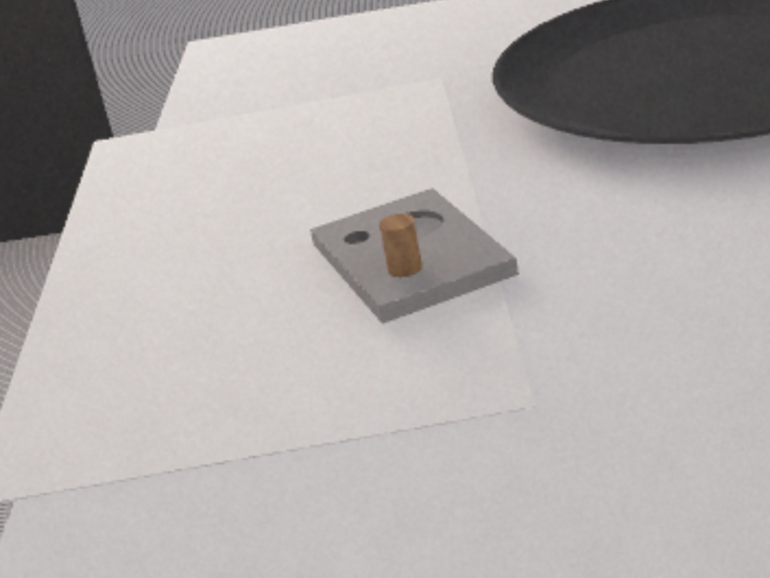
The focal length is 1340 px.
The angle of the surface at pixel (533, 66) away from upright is 70°.
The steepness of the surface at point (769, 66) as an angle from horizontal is 0°.
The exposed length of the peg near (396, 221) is 0.028 meters.
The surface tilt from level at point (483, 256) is 1°.
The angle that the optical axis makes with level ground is 29°.
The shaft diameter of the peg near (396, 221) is 0.018 meters.
